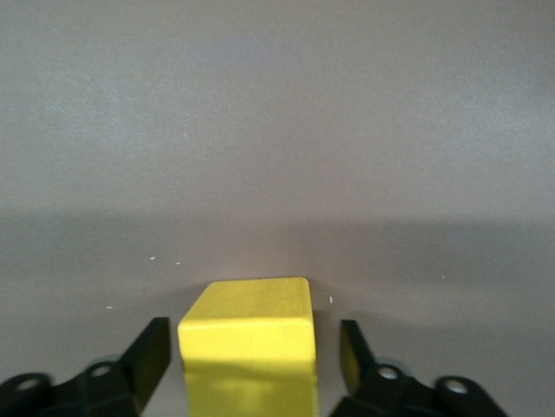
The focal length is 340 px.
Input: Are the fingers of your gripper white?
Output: No, the fingers of my gripper are black.
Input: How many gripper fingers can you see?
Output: I can see two gripper fingers.
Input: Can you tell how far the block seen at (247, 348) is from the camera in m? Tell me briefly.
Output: 0.117 m from the camera.
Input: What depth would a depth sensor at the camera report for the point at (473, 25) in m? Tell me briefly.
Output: I'd estimate 0.150 m.
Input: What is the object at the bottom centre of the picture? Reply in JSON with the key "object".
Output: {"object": "yellow block"}
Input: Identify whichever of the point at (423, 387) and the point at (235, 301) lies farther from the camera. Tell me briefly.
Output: The more distant is the point at (235, 301).
